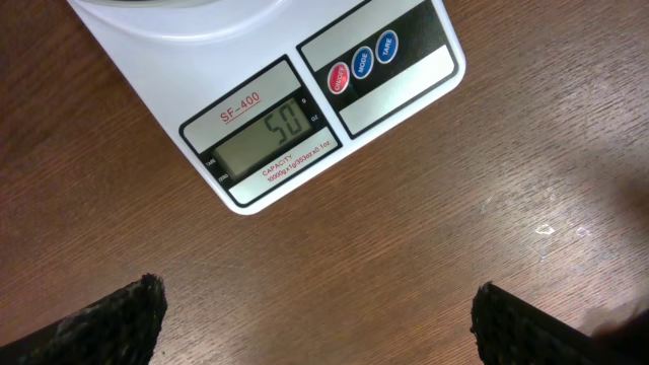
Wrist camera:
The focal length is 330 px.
Which has the lower depth value, the scale near <305, 101> or the surface at <133, 184>? Format: JSON
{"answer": "scale near <305, 101>"}
i need the depth for the surface at <26, 207>
Answer in inches. Roughly is fine. Format: JSON
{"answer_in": 8}
How far from the camera would you say the surface at <218, 124> is in inches? Roughly is fine. Format: JSON
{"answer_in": 7}
Please estimate how far the surface at <26, 207> lies from the scale near <305, 101>. Answer in inches. Roughly is fine. Format: JSON
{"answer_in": 7}
Range to the surface at <131, 56> in inches? Roughly is fine. Format: JSON
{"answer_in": 6}
